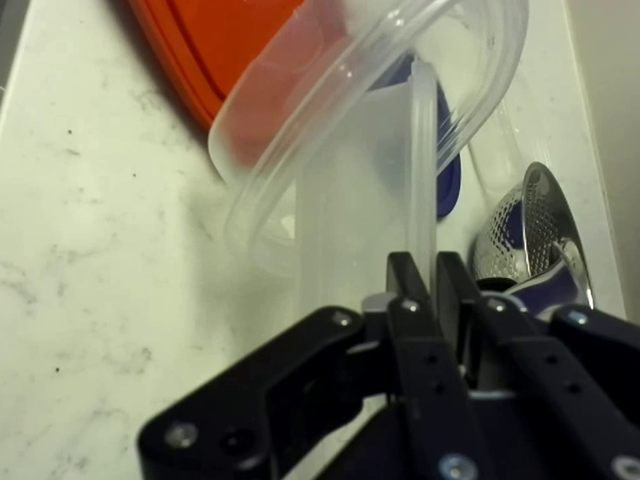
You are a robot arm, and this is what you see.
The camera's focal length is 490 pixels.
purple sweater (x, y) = no purple sweater in view
red lid in frame = yes
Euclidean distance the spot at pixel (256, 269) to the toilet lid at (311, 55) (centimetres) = not visible
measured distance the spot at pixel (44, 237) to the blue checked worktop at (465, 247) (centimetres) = not in the image
worktop position in the image = (87, 300)
pixel of the lunch box = (351, 214)
